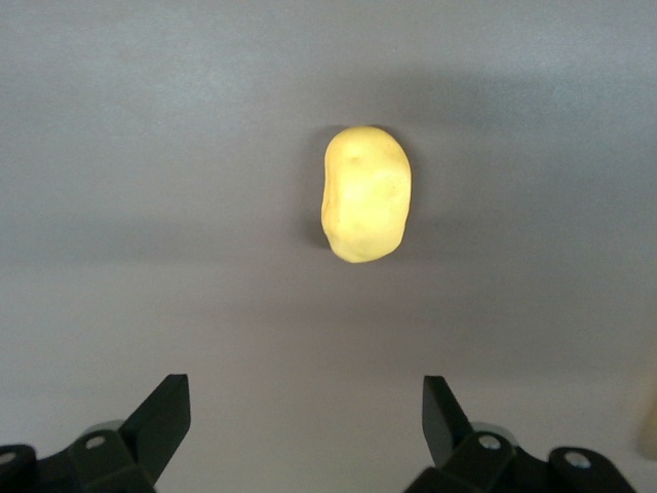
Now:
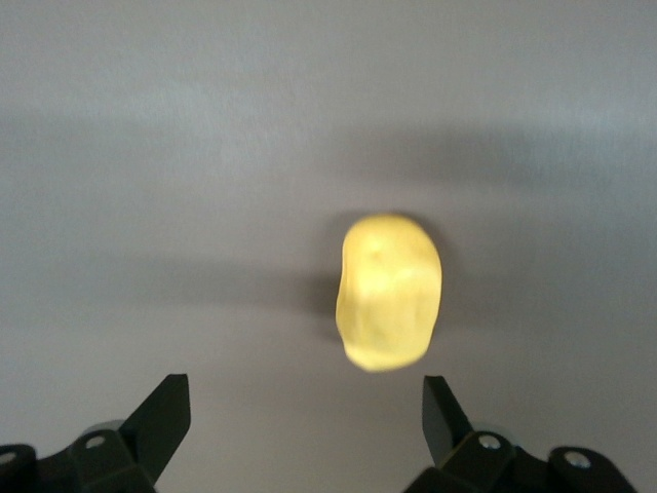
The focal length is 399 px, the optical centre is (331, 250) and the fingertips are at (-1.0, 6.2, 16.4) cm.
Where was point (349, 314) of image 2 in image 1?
[333, 213]
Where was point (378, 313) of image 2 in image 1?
[358, 208]
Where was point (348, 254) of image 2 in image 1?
[330, 160]
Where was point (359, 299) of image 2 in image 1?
[342, 198]
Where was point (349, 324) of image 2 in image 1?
[334, 222]
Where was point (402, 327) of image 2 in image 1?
[379, 219]
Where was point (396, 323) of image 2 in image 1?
[374, 215]
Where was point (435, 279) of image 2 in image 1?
[406, 179]
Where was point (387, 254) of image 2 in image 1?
[364, 158]
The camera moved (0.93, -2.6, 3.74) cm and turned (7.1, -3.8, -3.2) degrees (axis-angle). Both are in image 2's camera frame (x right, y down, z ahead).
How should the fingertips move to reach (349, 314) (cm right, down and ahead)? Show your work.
Same point in image 1: (333, 213)
Lens distortion: small
Without the rotation = (333, 213) rotated by (-7.1, 3.8, 3.2) degrees = (360, 263)
Shift in y = 263 − 314 = -51 px
Pixels from centre = 263 − 250 = 13 px
Depth = (focal length × move down − pixels from centre × move ahead) ÷ shift = (399 × (-2.6) − 13 × 3.74) ÷ (-51) = (-1037.4 − 48.62) ÷ (-51) = -1086.02 ÷ (-51) = 21.3 cm
Right of the camera = (x − centre x) × depth ÷ focal length = (349 − 331) × 21.3 ÷ 399 = 1.0 cm
Down from the camera = (y − centre y) × depth ÷ focal length = (314 − 250) × 21.3 ÷ 399 = 3.4 cm
From the fingertips = (right, down, depth) − fingertips = (1.0, 3.4, 21.3) − (-1.0, 6.2, 16.4) = (2.0, -2.8, 4.9) cm
Between the fingers? no
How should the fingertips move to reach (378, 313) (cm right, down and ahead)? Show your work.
Same point in image 1: (358, 208)
Lens distortion: small
Without the rotation = (358, 208) rotated by (-7.1, 3.8, 3.2) degrees = (385, 260)
Shift in y = 260 − 313 = -53 px
Pixels from centre = 260 − 250 = 10 px
Depth = (focal length × move down − pixels from centre × move ahead) ÷ shift = (399 × (-2.6) − 10 × 3.74) ÷ (-53) = (-1037.4 − 37.4) ÷ (-53) = -1074.8 ÷ (-53) = 20.3 cm
Right of the camera = (x − centre x) × depth ÷ focal length = (378 − 331) × 20.3 ÷ 399 = 2.4 cm
Down from the camera = (y − centre y) × depth ÷ focal length = (313 − 250) × 20.3 ÷ 399 = 3.2 cm
From the fingertips = (right, down, depth) − fingertips = (2.4, 3.2, 20.3) − (-1.0, 6.2, 16.4) = (3.4, -3.0, 3.9) cm
Between the fingers? no
